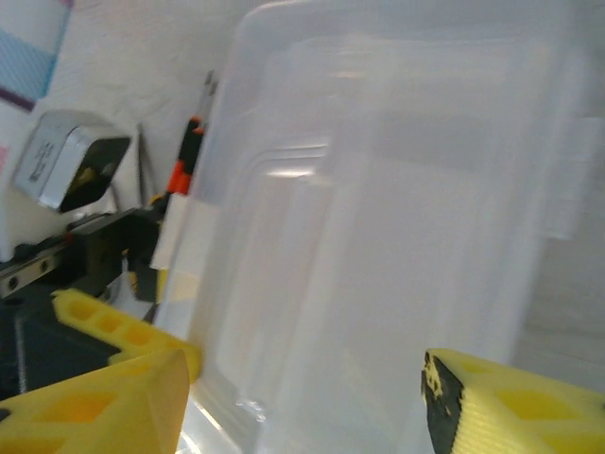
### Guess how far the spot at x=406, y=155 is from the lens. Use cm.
24.7 cm from the camera.

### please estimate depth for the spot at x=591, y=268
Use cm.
Approximately 19.1 cm.

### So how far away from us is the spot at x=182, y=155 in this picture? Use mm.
It's 368 mm away.

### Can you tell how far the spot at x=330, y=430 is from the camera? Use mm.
About 239 mm from the camera.

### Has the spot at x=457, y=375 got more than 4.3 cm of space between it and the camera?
yes

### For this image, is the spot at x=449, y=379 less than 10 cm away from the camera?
yes

